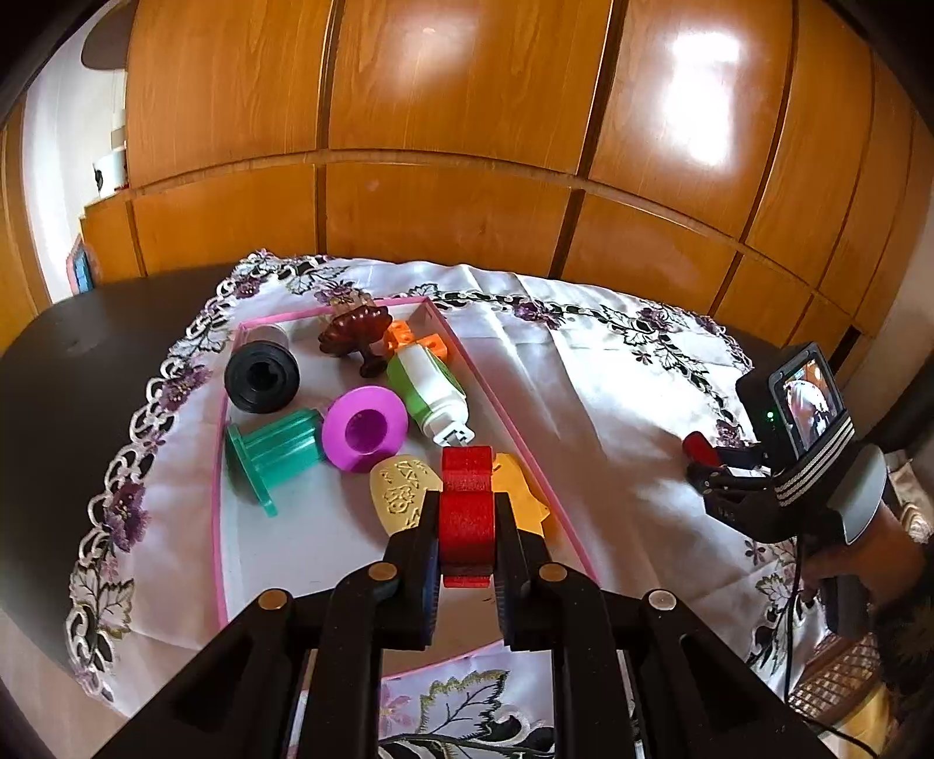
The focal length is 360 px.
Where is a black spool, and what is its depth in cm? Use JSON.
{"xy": [261, 379], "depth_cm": 24.0}
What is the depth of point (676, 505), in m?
0.25
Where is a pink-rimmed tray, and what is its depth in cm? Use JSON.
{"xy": [312, 545], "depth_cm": 18.6}
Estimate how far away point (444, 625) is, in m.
0.17
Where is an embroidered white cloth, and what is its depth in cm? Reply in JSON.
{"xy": [584, 379], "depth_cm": 34.7}
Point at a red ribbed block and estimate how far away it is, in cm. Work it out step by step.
Pixel: (466, 502)
Edge pixels: (439, 517), (494, 517)
Span in pixels = 494 - 439 = 55 px
Real span ≈ 1.5 cm
Distance from the camera = focal length · real span / span in pixels = 360 · 1.5 / 55 = 9.8 cm
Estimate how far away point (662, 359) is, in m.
0.41
